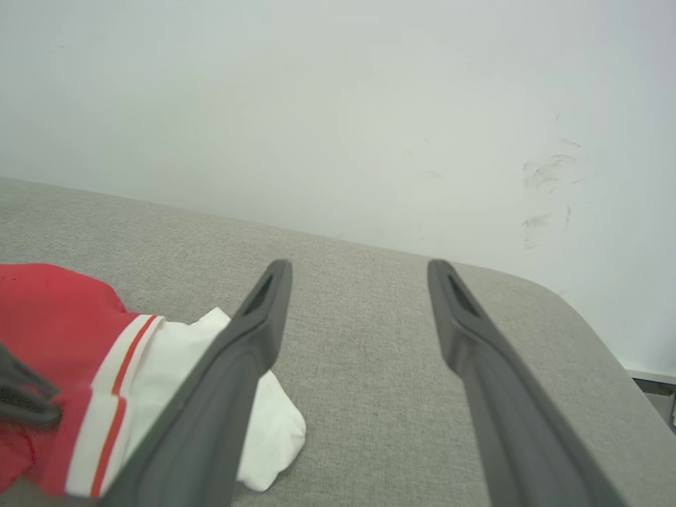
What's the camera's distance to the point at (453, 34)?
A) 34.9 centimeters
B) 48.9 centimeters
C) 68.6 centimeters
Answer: B) 48.9 centimeters
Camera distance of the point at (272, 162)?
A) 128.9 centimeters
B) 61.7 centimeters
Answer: B) 61.7 centimeters
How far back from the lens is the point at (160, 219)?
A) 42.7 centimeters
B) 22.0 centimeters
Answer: A) 42.7 centimeters
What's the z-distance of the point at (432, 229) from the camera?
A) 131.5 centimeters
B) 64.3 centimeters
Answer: B) 64.3 centimeters
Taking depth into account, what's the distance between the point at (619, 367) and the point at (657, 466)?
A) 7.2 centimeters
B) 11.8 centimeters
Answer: B) 11.8 centimeters
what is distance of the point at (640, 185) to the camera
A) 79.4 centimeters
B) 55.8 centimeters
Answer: B) 55.8 centimeters
